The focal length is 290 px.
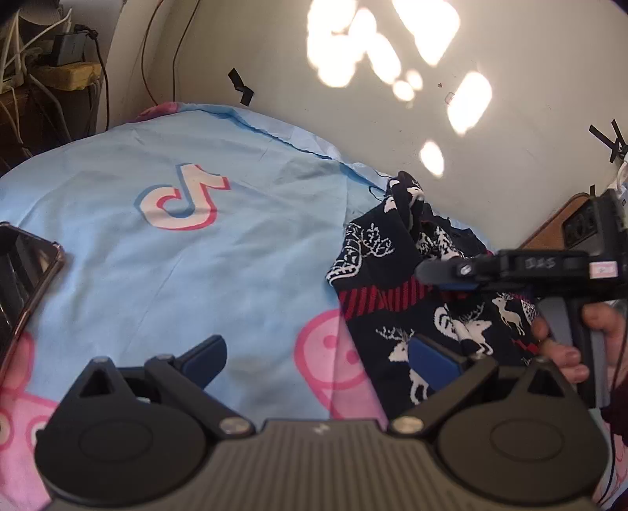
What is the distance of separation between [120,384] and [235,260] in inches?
5.80

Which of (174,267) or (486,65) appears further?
(486,65)

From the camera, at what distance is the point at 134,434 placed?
49 mm

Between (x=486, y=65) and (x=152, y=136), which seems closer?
(x=152, y=136)

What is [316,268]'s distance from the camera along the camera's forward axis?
24.2 cm

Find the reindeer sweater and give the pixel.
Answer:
[427, 298]

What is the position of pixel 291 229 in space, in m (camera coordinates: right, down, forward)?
(-0.026, -0.038, 0.265)

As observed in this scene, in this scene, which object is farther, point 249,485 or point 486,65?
point 486,65

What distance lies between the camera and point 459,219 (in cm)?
57.5

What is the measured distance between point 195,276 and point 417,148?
47.3 centimetres

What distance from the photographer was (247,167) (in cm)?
31.3

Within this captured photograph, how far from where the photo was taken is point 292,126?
474 mm

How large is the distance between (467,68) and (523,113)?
0.147 metres

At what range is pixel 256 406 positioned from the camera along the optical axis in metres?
0.141

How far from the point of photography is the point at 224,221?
9.18 inches

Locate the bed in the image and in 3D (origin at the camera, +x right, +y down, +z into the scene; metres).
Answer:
(220, 271), at (-0.069, 0.000, 0.195)

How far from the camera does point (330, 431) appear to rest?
58 mm

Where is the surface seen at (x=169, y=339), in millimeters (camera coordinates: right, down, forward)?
(-83, 37, 145)

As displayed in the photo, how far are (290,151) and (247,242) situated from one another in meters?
0.212
